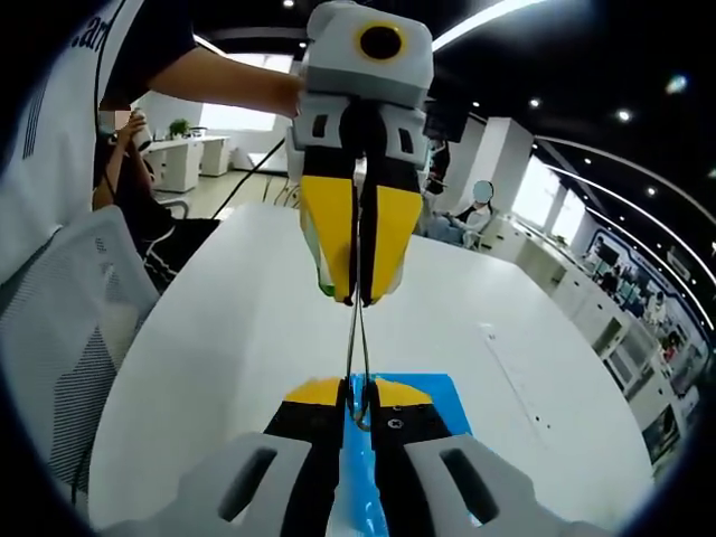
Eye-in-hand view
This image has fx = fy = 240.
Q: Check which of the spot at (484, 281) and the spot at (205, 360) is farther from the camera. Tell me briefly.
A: The spot at (484, 281), it's more distant.
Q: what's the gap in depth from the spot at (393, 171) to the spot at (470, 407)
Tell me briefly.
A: Estimated 163 millimetres.
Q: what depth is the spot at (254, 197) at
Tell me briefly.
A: Roughly 2827 millimetres.
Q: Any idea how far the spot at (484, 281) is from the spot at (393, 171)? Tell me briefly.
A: Around 667 millimetres, point to point.
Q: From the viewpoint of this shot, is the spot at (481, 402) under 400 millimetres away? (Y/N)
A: Y
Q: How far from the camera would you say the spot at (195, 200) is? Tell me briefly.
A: That's 2345 millimetres.
